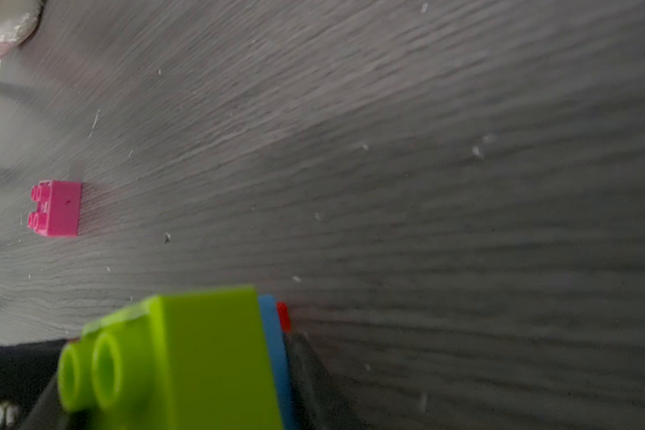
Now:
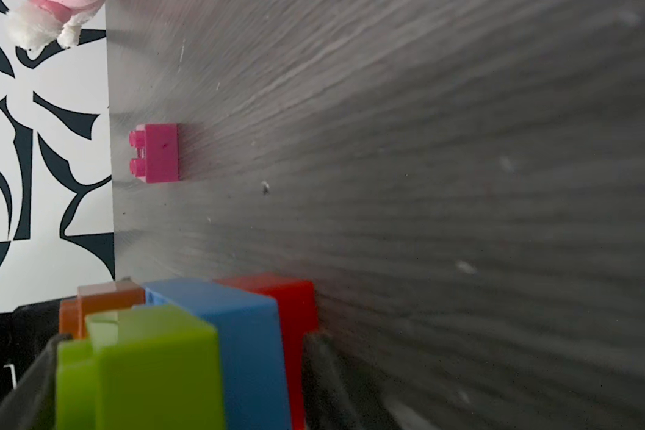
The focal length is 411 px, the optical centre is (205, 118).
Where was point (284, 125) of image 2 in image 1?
[187, 188]
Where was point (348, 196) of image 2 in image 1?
[231, 240]
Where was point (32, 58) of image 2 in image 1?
out of view
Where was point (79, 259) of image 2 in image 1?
out of view
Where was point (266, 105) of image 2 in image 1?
[173, 173]
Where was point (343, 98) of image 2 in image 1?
[232, 172]
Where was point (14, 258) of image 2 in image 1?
out of view
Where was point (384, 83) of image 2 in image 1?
[258, 165]
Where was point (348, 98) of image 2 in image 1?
[235, 172]
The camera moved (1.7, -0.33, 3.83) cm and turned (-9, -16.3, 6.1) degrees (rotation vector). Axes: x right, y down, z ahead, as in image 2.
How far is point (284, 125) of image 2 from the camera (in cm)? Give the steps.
Same point in image 1: (187, 188)
Lens distortion: small
Corrected for the turn = (187, 188) rotated by (9, 16.3, -6.1) degrees = (310, 119)
Shift in x = 310 - 284 = 26 px
Pixels from centre = 310 - 205 = 105 px
Depth = (focal length * move right - pixels from centre * move ahead) / shift = (411 * 1.7 - 105 * 3.83) / 26 = (698.7 - 402.15) / 26 = 296.55 / 26 = 11.4 cm
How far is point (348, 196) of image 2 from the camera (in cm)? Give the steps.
Same point in image 1: (231, 240)
Lens distortion: small, but non-square pixels can throw off triangulation
Depth ≈ 9.1 cm
